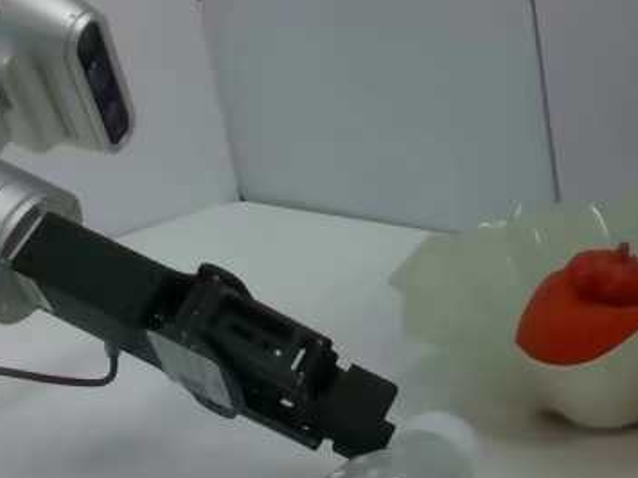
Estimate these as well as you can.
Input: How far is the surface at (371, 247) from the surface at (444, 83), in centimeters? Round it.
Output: 13
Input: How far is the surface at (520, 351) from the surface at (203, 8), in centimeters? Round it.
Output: 59
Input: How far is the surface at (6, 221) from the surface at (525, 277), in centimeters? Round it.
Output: 28
